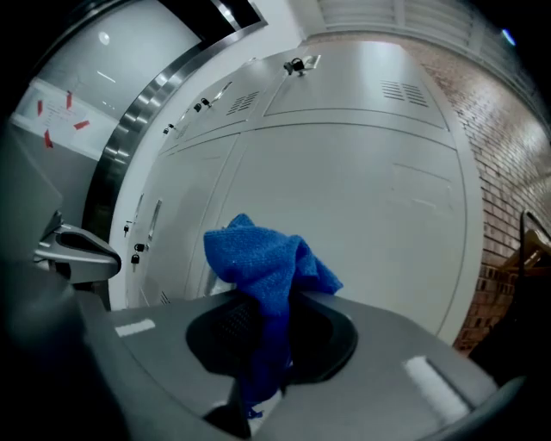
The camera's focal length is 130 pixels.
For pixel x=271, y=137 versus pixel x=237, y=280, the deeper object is pixel x=271, y=137.
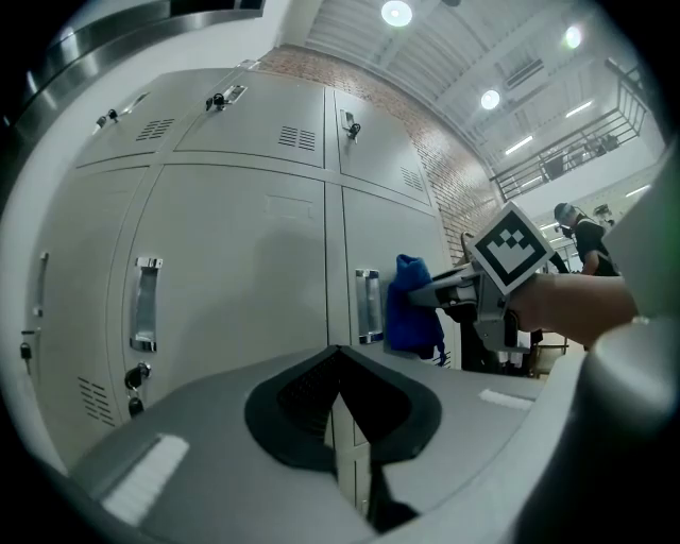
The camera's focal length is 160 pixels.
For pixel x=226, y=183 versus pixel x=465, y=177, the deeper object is pixel x=465, y=177.
